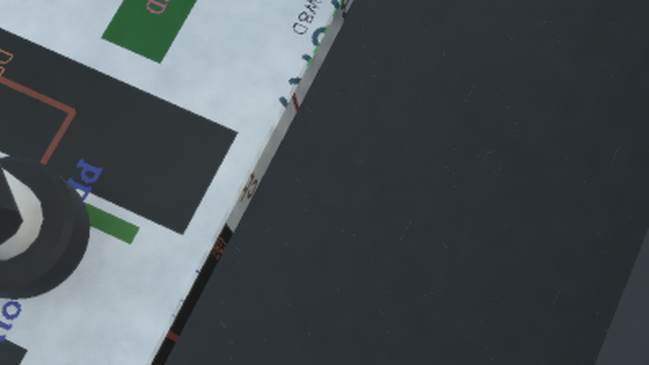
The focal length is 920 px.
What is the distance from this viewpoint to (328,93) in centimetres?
127.1

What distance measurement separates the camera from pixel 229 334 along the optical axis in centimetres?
118.5

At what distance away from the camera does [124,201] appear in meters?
0.56

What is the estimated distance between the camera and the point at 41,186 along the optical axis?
532mm

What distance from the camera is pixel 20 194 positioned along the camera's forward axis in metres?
0.50

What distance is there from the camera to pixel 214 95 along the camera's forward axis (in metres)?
0.58
